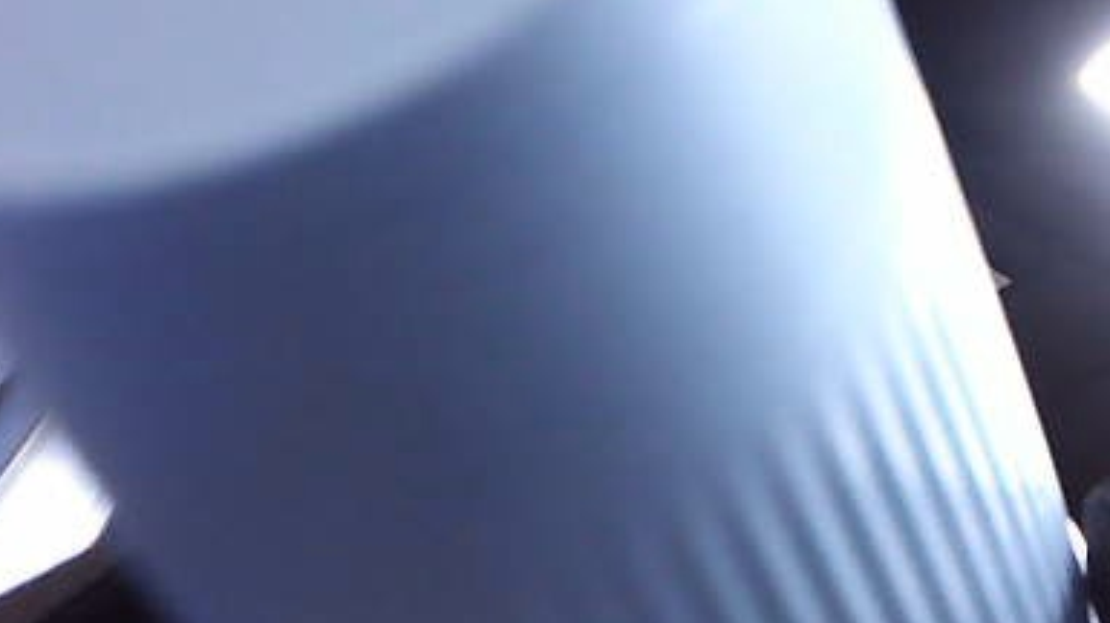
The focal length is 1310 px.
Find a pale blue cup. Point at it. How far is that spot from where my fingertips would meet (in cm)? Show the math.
Where the fingertips would meet: at (645, 534), depth ≈ 13.3 cm
Pale blue cup: at (514, 327), depth ≈ 7.4 cm
Forward = object depth − fingertip depth = 7.4 − 13.3 = -5.9 cm
Right of the fingertips ≈ -0.7 cm
Down from the fingertips ≈ -2.4 cm
Total distance = √(forward² + right² + down²) = √((-5.9)² + (-0.7)² + (-2.4)²) = 6.4 cm
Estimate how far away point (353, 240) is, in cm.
7.0
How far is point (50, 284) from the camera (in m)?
0.073
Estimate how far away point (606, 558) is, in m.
0.082
